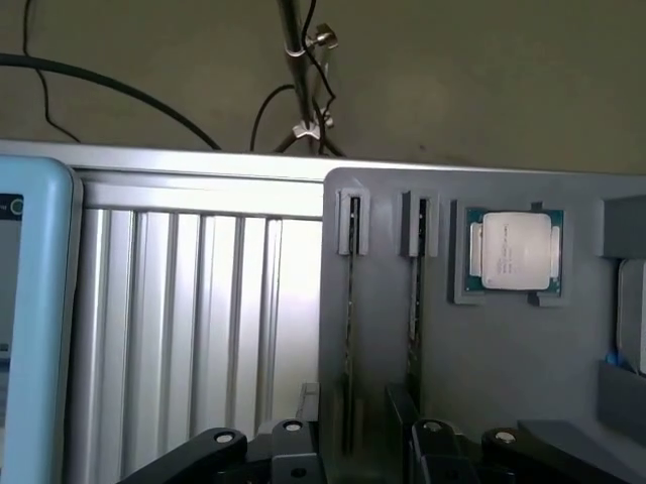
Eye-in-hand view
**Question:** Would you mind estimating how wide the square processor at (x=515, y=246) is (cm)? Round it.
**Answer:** 5 centimeters

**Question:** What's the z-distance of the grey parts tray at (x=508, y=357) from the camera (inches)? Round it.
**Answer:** 9 inches

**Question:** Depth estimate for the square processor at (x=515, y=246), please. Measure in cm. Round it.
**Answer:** 21 centimeters

